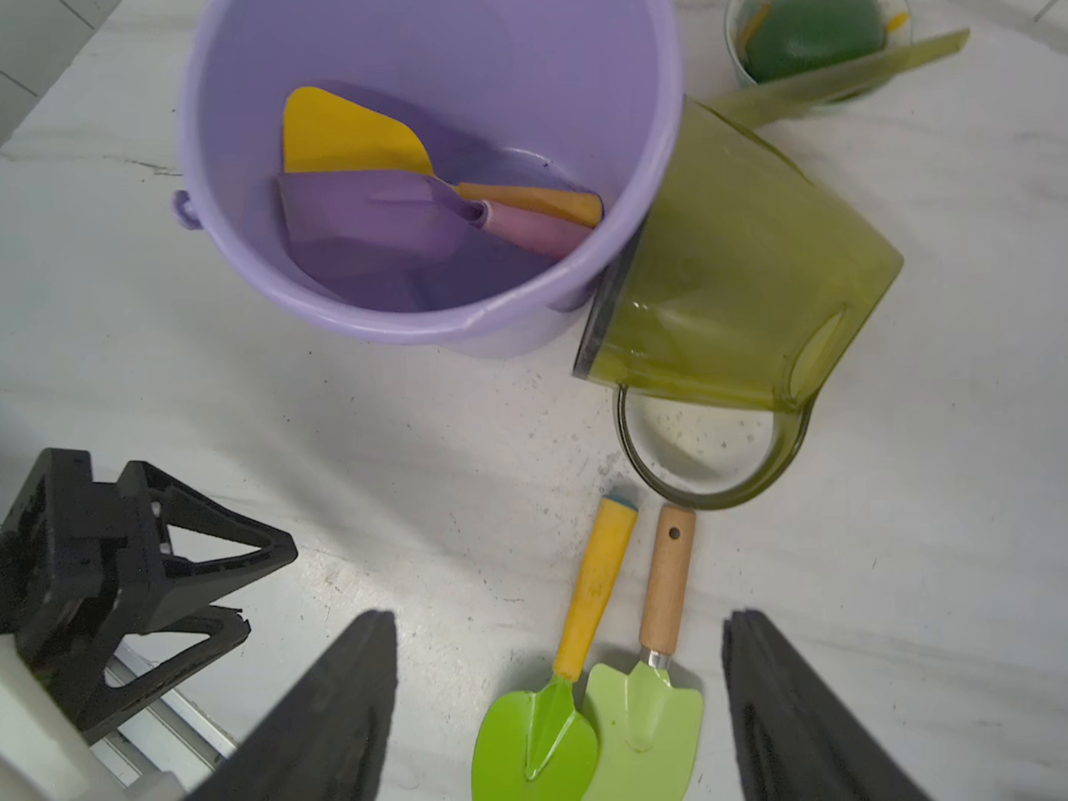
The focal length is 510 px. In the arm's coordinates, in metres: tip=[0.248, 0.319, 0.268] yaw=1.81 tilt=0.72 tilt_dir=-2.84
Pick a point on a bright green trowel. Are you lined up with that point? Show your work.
Bright green trowel: at (595, 587)
Spot straight below the gripper: (583, 532)
Gap right in the image ≈ 0.008 m
Gap up in the image ≈ -0.028 m
Image right, in the arm's axes = (cos(yaw), sin(yaw)) = (cos(1.81), sin(1.81)) = (-0.237, 0.972)
Image up, in the arm's axes = (-sin(yaw), cos(yaw)) = (-0.972, -0.237)
Move = gap right · image right + gap up · image up = 0.008 · (-0.237, 0.972) + (-0.028) · (-0.972, -0.237) = (0.025, 0.014) m
Target = tip + move = (0.248, 0.319) + (0.025, 0.014) = (0.273, 0.333) m
Distance to move = √(0.025² + 0.014²) = 0.029 m
Lined up (within 0.02 m)? 0.029 ≥ 0.02, so no
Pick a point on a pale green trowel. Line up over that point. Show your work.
Pale green trowel: at (665, 587)
Spot straight below the gripper: (583, 532)
Gap right in the image ≈ 0.050 m
Gap up in the image ≈ -0.028 m
Image right, in the arm's axes = (cos(yaw), sin(yaw)) = (cos(1.81), sin(1.81)) = (-0.237, 0.972)
Image up, in the arm's axes = (-sin(yaw), cos(yaw)) = (-0.972, -0.237)
Move = gap right · image right + gap up · image up = 0.050 · (-0.237, 0.972) + (-0.028) · (-0.972, -0.237) = (0.015, 0.055) m
Target = tip + move = (0.248, 0.319) + (0.015, 0.055) = (0.263, 0.374) m
Distance to move = √(0.015² + 0.055²) = 0.057 m
Lined up to begin with (within 0.02 m)? 0.057 ≥ 0.02, so no
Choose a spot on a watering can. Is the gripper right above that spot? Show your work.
Watering can: at (743, 271)
Spot straight below the gripper: (583, 532)
Gap right in the image ≈ 0.086 m
Gap up in the image ≈ 0.131 m
Image right, in the arm's axes = (cos(yaw), sin(yaw)) = (cos(1.81), sin(1.81)) = (-0.237, 0.972)
Image up, in the arm's axes = (-sin(yaw), cos(yaw)) = (-0.972, -0.237)
Move = gap right · image right + gap up · image up = 0.086 · (-0.237, 0.972) + 0.131 · (-0.972, -0.237) = (-0.148, 0.053) m
Target = tip + move = (0.248, 0.319) + (-0.148, 0.053) = (0.100, 0.372) m
Distance to move = √((-0.148)² + 0.053²) = 0.157 m
Lined up (within 0.02 m)? 0.157 ≥ 0.02, so no
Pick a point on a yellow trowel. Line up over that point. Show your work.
Yellow trowel: at (342, 132)
Spot straight below the gripper: (583, 532)
Gap right in the image ≈ -0.131 m
Gap up in the image ≈ 0.202 m
Image right, in the arm's axes = (cos(yaw), sin(yaw)) = (cos(1.81), sin(1.81)) = (-0.237, 0.972)
Image up, in the arm's axes = (-sin(yaw), cos(yaw)) = (-0.972, -0.237)
Move = gap right · image right + gap up · image up = -0.131 · (-0.237, 0.972) + 0.202 · (-0.972, -0.237) = (-0.165, -0.175) m
Target = tip + move = (0.248, 0.319) + (-0.165, -0.175) = (0.083, 0.144) m
Distance to move = √((-0.165)² + (-0.175)²) = 0.241 m
Lined up to begin with (within 0.02 m)? 0.241 ≥ 0.02, so no
